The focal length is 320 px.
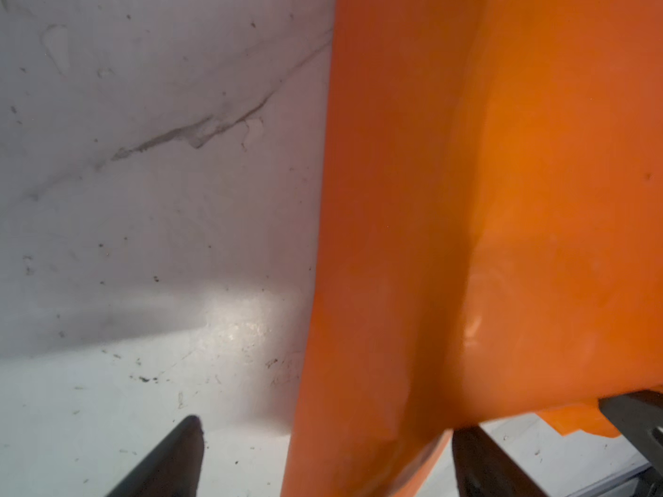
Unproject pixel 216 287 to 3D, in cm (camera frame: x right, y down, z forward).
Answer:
(-4.4, 1.4, 12.1)

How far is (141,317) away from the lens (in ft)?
0.377

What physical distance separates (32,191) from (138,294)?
0.042 metres

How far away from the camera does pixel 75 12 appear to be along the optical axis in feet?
0.292

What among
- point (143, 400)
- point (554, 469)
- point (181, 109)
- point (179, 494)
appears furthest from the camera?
point (554, 469)

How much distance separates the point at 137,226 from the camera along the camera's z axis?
10.7cm

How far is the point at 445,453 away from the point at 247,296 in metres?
0.159

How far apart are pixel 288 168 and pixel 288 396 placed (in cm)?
9.6

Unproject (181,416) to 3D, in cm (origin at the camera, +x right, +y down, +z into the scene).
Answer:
(-6.2, 6.6, 13.0)

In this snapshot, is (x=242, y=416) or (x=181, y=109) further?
(x=242, y=416)

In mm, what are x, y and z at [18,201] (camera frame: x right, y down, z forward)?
(-94, -13, 95)

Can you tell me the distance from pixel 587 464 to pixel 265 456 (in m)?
0.285

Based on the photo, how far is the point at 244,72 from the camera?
106 mm

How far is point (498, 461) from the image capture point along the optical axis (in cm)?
7.3

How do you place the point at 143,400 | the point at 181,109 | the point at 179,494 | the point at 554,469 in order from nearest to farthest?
the point at 179,494 → the point at 181,109 → the point at 143,400 → the point at 554,469

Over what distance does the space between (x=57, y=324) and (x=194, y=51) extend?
9.6 cm

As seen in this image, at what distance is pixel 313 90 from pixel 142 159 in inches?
2.43

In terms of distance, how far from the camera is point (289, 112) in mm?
114

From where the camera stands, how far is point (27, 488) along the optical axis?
11.7cm

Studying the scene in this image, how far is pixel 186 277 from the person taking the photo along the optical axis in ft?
0.383

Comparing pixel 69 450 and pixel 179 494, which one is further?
pixel 69 450

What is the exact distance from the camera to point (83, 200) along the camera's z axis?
10.0 centimetres

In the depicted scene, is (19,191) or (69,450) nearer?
(19,191)
